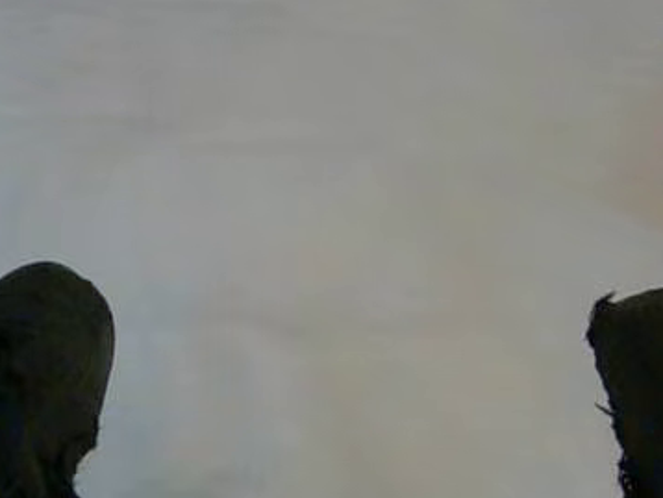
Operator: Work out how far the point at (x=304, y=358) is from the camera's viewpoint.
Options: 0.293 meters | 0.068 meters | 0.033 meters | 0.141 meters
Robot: 0.293 meters
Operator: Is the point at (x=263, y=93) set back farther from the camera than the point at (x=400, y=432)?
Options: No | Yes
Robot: Yes
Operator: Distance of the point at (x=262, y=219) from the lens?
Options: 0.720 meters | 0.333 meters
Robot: 0.333 meters
